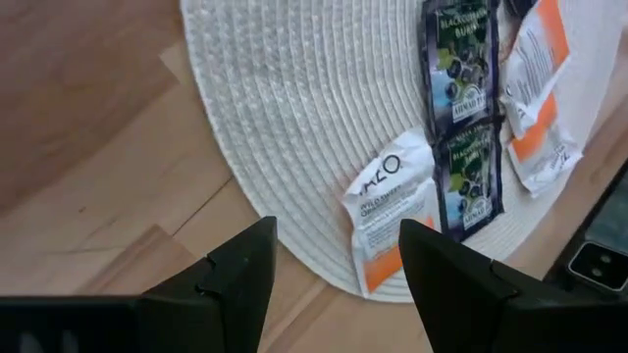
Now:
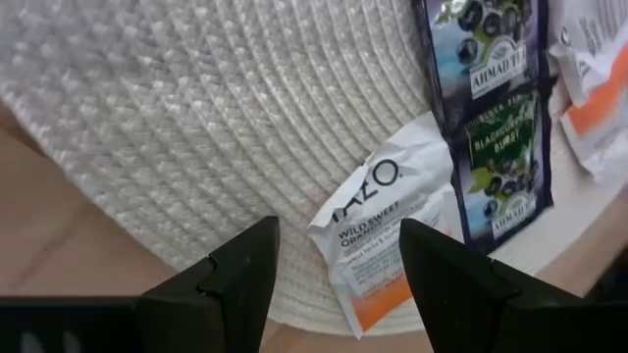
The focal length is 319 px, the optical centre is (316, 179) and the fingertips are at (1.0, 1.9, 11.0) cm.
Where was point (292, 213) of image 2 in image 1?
[335, 186]
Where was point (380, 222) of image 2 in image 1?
[387, 199]
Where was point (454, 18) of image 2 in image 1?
[444, 68]
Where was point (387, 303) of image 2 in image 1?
[388, 268]
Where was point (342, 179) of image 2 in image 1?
[365, 165]
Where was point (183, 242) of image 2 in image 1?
[266, 195]
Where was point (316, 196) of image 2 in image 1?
[350, 175]
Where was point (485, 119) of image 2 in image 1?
[459, 138]
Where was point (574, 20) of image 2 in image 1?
[513, 80]
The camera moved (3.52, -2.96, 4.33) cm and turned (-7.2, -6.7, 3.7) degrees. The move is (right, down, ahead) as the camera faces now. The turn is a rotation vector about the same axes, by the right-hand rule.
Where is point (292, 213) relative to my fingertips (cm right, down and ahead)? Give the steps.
Match in image 1: (335, 186)
Lens distortion: small
Without the rotation = (335, 186) rotated by (7.2, 6.7, -3.7) degrees = (372, 143)
Disparity in x = 372 - 292 = 80 px
Pixels from centre = 372 - 316 = 56 px
Depth = (focal length · move right - pixels from centre · move ahead) / disparity = (319 · 3.52 - 56 · 4.33) / 80 = (1122.88 - 242.48) / 80 = 880.4 / 80 = 11.0 cm
Right of the camera = (x - centre x) · depth / focal length = (292 - 316) · 11.0 / 319 = -0.8 cm
Down from the camera = (y - centre y) · depth / focal length = (213 - 179) · 11.0 / 319 = 1.2 cm
From the fingertips = (right, down, depth) - fingertips = (-0.8, 1.2, 11.0) - (1.0, 1.9, 11.0) = (-1.8, -0.7, 0.0) cm
Between the fingers? yes
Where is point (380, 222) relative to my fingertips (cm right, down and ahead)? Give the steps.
Match in image 1: (387, 199)
Lens distortion: small
Without the rotation = (387, 199) rotated by (7.2, 6.7, -3.7) degrees = (427, 153)
Disparity in y = 153 - 222 = -69 px
Pixels from centre = 153 - 179 = -26 px
Depth = (focal length · move down - pixels from centre · move ahead) / disparity = (319 · (-2.96) - (-26) · 4.33) / (-69) = (-944.24 - (-112.58)) / (-69) = -831.66 / (-69) = 12.1 cm
Right of the camera = (x - centre x) · depth / focal length = (380 - 316) · 12.1 / 319 = 2.4 cm
Down from the camera = (y - centre y) · depth / focal length = (222 - 179) · 12.1 / 319 = 1.6 cm
From the fingertips = (right, down, depth) - fingertips = (2.4, 1.6, 12.1) - (1.0, 1.9, 11.0) = (1.4, -0.3, 1.1) cm
Between the fingers? maybe
